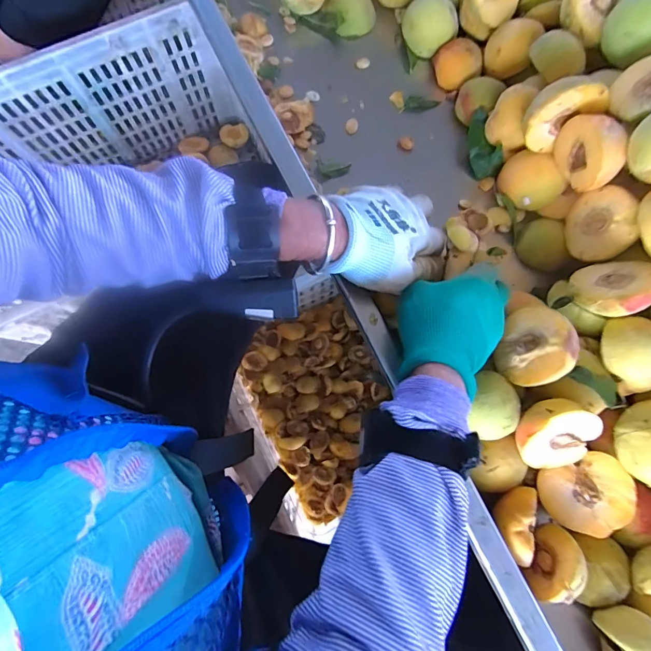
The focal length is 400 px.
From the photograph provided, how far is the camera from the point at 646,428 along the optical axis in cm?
30.0

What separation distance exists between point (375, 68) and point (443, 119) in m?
0.100

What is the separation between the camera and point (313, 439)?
0.656 metres

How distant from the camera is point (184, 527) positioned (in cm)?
23.7

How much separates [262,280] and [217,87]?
643 mm

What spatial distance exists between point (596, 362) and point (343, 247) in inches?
9.51

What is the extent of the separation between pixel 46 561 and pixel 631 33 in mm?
555

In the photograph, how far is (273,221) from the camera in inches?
10.61

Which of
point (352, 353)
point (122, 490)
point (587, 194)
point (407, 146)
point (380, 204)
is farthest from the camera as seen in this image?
point (352, 353)

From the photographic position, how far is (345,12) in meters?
0.447

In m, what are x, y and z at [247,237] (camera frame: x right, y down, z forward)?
(-0.053, -0.060, 0.269)

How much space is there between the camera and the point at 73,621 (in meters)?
0.165

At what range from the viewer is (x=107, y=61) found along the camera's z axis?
2.014 feet

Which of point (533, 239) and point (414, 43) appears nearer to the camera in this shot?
point (533, 239)

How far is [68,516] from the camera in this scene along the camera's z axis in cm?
18.2

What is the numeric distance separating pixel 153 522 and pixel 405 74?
0.496 m

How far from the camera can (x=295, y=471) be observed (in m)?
0.625

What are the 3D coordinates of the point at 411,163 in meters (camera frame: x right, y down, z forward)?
(0.096, -0.180, 0.442)

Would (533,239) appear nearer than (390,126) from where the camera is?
Yes

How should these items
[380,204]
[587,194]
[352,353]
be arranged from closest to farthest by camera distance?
1. [380,204]
2. [587,194]
3. [352,353]

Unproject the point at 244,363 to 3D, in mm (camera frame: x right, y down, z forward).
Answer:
(-123, 58, 607)

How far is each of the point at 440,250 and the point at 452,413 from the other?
16.6 centimetres

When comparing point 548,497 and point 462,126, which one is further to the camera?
point 462,126
